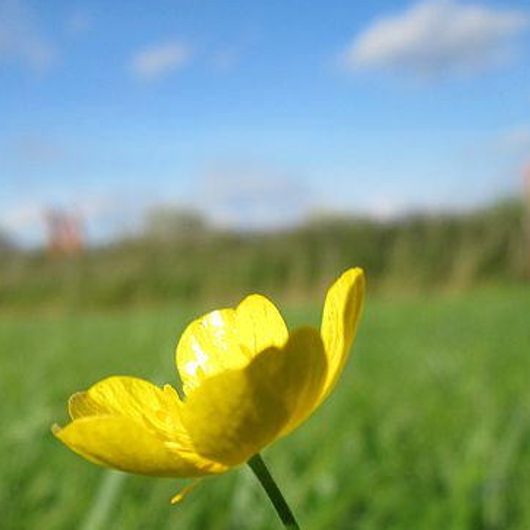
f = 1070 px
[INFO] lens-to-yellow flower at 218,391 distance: 7.8 cm.
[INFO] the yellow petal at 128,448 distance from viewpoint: 7.5 cm.
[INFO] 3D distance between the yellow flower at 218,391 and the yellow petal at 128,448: 0.8 cm.
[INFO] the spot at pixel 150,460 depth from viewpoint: 7.6 cm.
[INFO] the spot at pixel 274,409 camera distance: 8.0 cm.
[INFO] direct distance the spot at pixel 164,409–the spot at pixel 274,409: 1.4 cm.
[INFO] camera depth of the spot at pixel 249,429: 8.0 cm.
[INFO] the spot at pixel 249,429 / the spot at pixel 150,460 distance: 0.9 cm.
